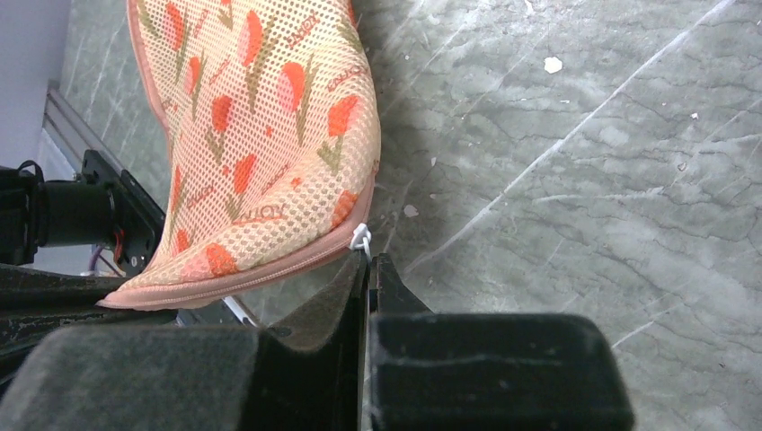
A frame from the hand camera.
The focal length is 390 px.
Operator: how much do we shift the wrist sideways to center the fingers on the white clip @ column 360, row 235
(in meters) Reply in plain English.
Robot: About 0.005 metres left, I think.
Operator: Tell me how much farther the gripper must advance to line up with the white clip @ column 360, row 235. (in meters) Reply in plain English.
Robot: Looks like 0.009 metres.
